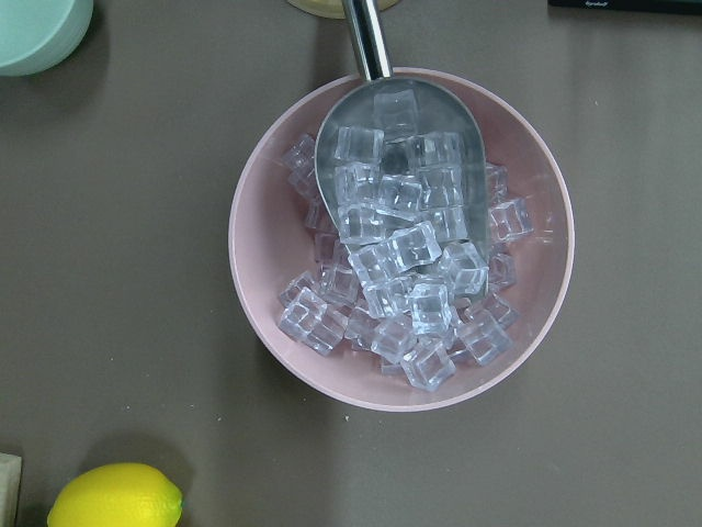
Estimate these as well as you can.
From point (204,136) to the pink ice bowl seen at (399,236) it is 20 cm.
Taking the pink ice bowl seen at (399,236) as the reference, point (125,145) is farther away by 11 cm.
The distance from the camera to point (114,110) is 41 cm.
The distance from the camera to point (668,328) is 38 cm.
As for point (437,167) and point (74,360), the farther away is point (74,360).
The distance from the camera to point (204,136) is 40 cm.
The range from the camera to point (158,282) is 40 cm.
